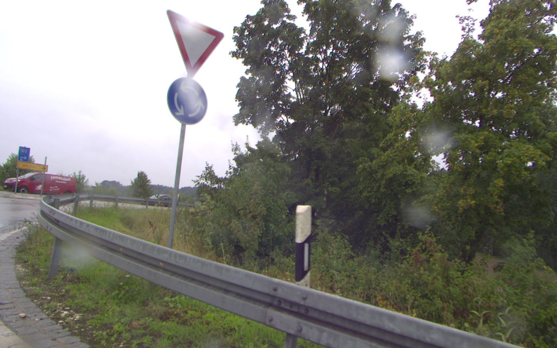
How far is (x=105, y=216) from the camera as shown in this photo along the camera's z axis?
14.2 m

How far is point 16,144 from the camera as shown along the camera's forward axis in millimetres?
24058

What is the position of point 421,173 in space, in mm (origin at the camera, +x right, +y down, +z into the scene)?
(5395, -16, 13996)

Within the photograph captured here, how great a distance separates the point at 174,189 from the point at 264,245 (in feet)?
165

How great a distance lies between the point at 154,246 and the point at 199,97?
574 cm

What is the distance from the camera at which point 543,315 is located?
541 centimetres

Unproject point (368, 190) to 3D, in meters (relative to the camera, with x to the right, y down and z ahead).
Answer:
(3.26, 0.58, 13.36)

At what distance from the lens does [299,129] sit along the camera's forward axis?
1627 centimetres

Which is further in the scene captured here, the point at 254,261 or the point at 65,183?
the point at 65,183

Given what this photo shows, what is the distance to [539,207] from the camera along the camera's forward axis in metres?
8.46

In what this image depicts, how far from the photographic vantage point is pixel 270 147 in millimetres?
12540

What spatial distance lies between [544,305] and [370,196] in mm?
7826

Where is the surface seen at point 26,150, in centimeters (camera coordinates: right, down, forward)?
(-1636, -143, 2431)

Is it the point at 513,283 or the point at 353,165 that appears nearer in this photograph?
the point at 513,283

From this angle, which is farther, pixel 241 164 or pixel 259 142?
pixel 241 164

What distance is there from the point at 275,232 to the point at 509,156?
215 inches

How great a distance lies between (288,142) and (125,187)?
39259mm

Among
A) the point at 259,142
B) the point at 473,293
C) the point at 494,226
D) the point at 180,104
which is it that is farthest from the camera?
the point at 259,142

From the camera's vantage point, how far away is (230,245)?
7.85 m

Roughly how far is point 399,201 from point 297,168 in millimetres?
5114

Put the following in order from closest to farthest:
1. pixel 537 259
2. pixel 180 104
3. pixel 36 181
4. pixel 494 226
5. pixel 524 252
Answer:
pixel 180 104, pixel 524 252, pixel 537 259, pixel 494 226, pixel 36 181

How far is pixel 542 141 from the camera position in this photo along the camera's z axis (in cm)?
719

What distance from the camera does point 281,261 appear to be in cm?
761
